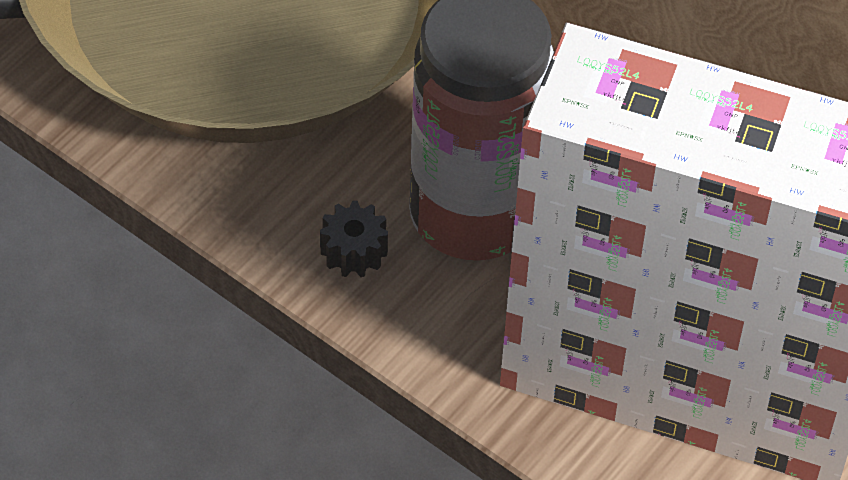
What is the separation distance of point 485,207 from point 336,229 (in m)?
0.080

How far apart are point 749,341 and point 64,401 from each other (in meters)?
1.250

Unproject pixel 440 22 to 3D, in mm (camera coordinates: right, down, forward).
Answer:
(8, -101, 1245)

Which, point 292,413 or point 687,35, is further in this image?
point 292,413

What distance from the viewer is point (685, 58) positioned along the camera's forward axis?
115.3 centimetres

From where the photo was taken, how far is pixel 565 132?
1.130 m

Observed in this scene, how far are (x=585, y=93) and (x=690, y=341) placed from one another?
143 mm

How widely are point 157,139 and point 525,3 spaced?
0.235m

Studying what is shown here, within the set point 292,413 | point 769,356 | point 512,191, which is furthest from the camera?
point 292,413

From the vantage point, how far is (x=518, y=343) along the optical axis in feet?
4.165

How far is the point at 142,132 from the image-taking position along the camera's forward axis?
138.8cm

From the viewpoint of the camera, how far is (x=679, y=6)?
126.6 centimetres

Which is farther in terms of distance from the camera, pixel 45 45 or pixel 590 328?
pixel 45 45

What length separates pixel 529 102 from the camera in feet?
4.085

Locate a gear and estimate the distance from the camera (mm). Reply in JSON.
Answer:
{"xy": [354, 239], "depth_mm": 1330}

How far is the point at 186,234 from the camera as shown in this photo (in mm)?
1353

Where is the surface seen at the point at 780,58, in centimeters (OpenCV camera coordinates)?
(16.4, -8.4, 124.0)

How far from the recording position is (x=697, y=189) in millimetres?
1125
